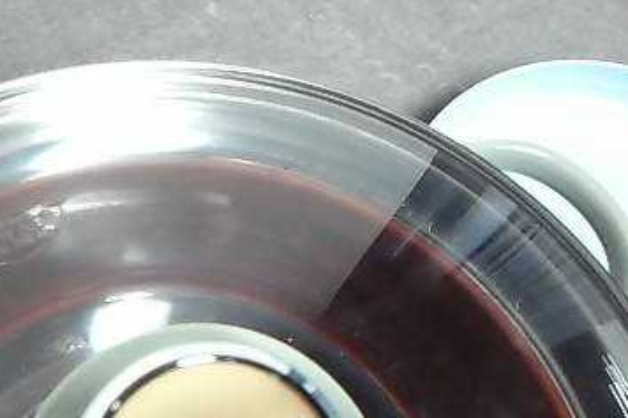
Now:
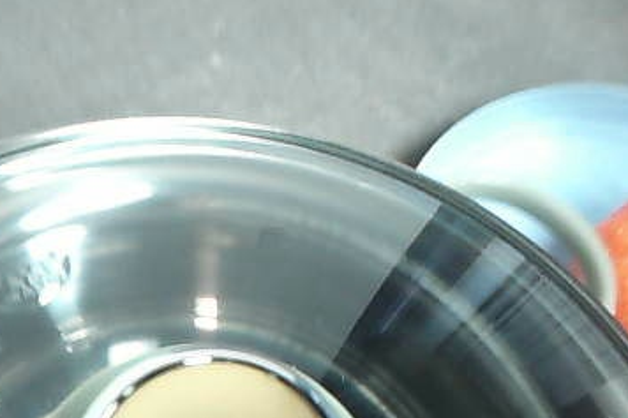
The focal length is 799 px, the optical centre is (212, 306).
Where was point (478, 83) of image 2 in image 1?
[482, 52]
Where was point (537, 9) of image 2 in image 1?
out of view
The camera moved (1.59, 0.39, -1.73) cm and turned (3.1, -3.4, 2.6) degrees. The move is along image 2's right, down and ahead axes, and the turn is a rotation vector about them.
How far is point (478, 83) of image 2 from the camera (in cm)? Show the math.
Same point in image 1: (482, 52)
Lens distortion: small
With the camera's turn undone = (482, 52) rotated by (-3.1, 3.4, -2.6) degrees = (520, 81)
Shift in x = 520 − 478 = 42 px
Pixels from centre = 520 − 212 = 308 px
Depth = (focal length × move right − pixels from centre × move ahead) / shift = (799 × 1.59 − 308 × (-1.73)) / 42 = (1270.41 − (-532.84)) / 42 = 1803.25 / 42 = 42.9 cm
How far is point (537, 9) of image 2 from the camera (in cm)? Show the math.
Same point in image 1: out of view, so can't triangulate
Estimated depth ≈ 44.6 cm
